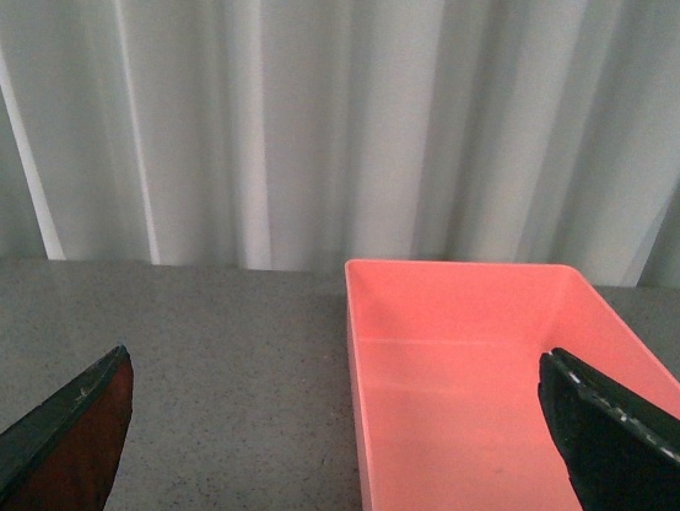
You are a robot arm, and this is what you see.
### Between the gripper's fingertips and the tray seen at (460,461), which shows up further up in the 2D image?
the gripper's fingertips

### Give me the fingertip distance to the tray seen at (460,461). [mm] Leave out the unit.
381

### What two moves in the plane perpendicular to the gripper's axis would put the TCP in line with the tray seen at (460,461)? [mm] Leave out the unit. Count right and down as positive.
140, 295

